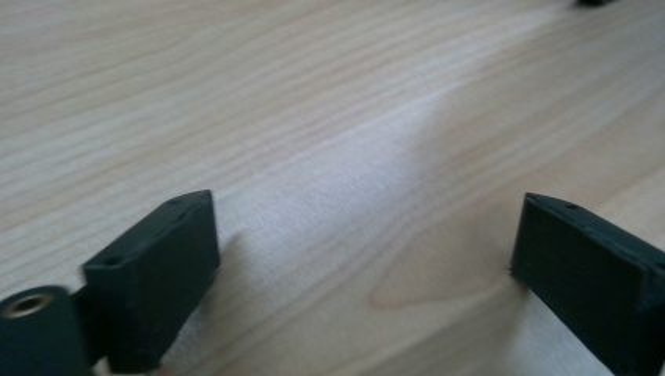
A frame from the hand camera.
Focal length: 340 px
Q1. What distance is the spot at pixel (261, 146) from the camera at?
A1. I'd estimate 0.118m.

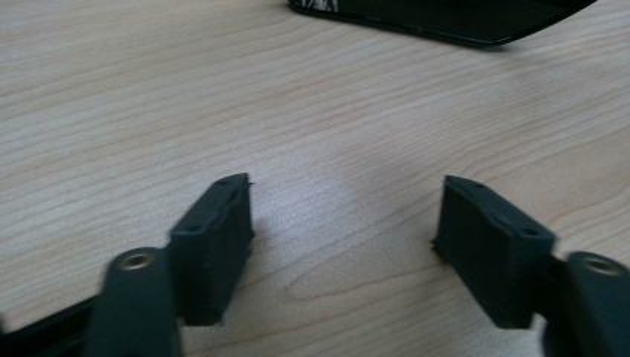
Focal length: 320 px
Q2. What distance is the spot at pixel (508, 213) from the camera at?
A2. I'd estimate 0.073m.

